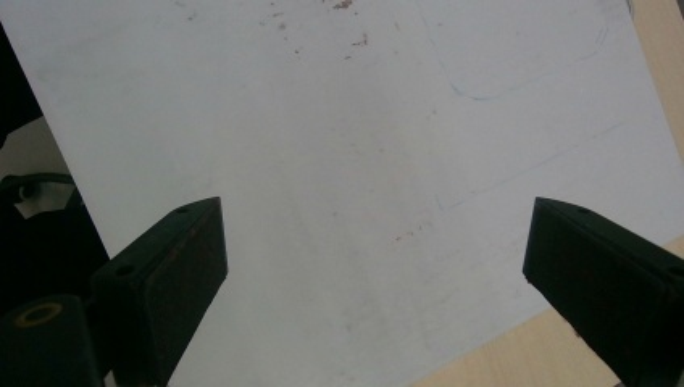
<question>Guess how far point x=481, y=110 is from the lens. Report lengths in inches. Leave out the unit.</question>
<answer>12.1</answer>
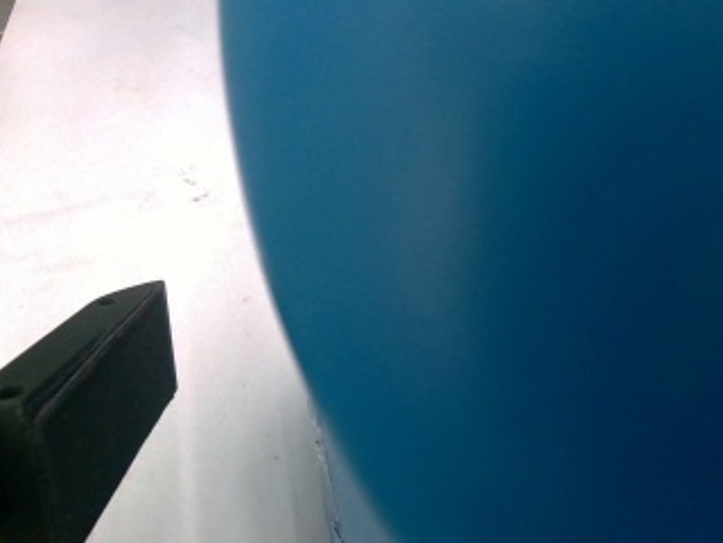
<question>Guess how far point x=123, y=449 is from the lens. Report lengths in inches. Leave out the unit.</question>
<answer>3.1</answer>
